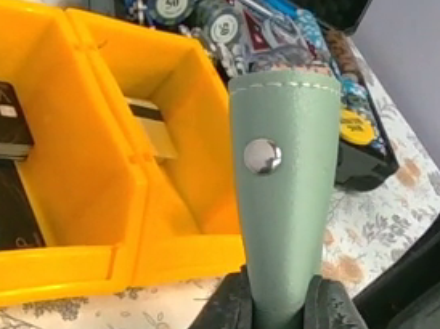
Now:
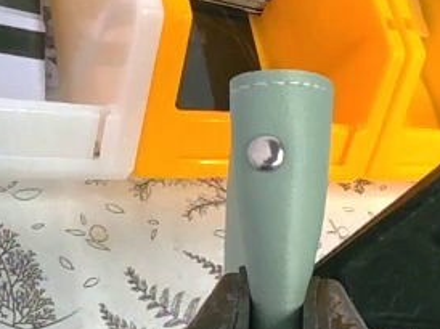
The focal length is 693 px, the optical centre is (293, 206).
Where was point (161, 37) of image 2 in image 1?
out of view
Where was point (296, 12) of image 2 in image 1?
[56, 155]
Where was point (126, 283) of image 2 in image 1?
out of view
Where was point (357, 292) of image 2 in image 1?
moved
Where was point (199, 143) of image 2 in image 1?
out of view
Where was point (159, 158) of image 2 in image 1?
out of view
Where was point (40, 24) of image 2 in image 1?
out of view
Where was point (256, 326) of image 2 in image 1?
on the gripper
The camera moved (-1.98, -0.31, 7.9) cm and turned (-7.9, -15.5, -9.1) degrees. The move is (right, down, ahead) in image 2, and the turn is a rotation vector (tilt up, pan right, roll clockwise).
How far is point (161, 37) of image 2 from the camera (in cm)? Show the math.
Same point in image 1: out of view, so can't triangulate
Estimated depth: about 25.0 cm
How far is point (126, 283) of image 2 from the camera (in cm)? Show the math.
Same point in image 1: out of view, so can't triangulate
Estimated depth: about 28.3 cm
